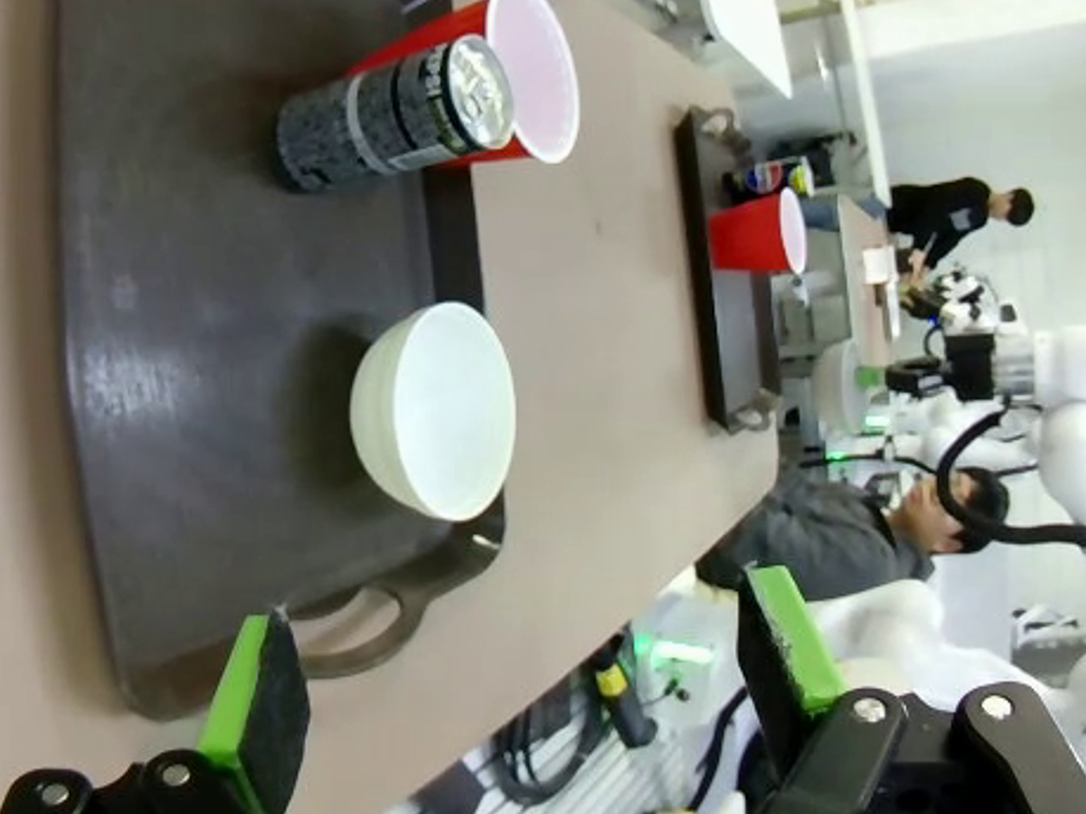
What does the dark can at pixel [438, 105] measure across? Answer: 5 centimetres, roughly.
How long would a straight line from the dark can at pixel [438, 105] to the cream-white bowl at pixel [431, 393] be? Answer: I get 15 centimetres.
